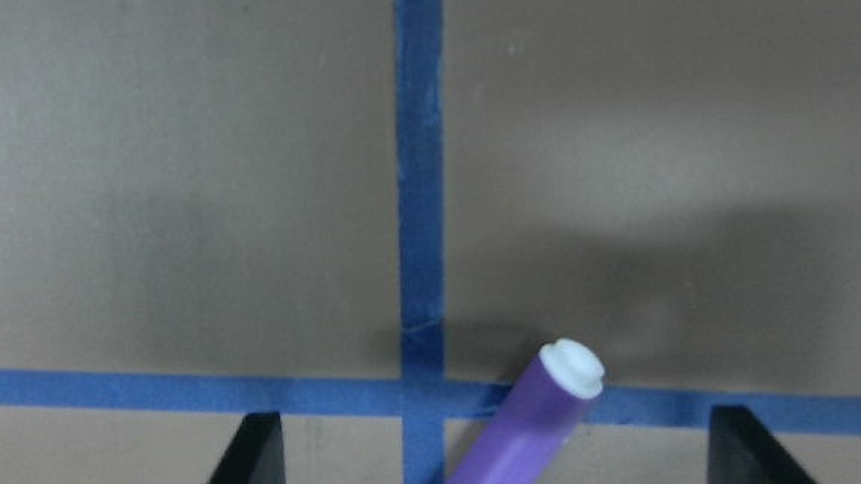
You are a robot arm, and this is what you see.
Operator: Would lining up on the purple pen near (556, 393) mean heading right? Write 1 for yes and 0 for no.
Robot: 1
